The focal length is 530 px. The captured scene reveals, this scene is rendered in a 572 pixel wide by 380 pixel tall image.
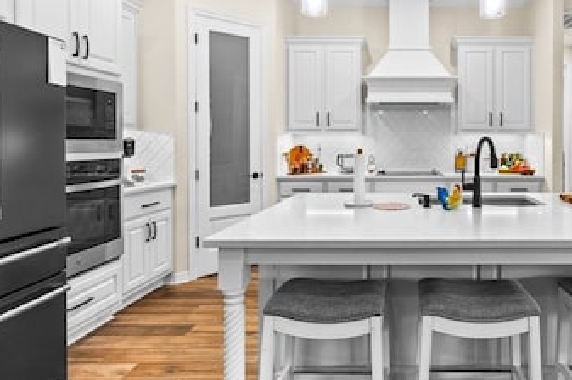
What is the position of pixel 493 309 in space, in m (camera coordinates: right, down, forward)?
(0.73, 0.42, 1.79)

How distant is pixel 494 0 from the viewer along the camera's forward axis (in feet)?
7.91

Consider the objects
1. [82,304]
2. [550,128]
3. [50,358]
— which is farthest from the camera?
[550,128]

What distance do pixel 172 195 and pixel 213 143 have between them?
580 mm

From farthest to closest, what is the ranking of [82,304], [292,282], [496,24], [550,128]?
[496,24] > [550,128] > [82,304] > [292,282]

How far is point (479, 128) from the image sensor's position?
531cm

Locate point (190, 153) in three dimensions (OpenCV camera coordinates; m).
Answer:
(-0.75, -0.32, 4.66)

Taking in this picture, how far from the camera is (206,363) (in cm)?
306

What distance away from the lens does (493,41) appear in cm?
517

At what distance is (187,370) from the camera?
9.81 ft

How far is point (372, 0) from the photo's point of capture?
18.9ft

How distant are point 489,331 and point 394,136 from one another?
416cm

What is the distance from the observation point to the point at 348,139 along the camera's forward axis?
583 cm

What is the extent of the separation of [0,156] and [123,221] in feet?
5.34

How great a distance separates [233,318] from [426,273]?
2.83 ft

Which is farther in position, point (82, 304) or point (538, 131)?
point (538, 131)

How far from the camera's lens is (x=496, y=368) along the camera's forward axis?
2.22m

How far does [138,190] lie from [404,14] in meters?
3.24

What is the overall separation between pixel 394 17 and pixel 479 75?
1.09 m

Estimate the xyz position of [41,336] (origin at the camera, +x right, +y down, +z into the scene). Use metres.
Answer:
(-0.99, 0.61, 2.53)

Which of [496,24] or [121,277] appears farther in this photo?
[496,24]

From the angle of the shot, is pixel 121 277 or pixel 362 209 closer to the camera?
pixel 362 209

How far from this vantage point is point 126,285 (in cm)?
391
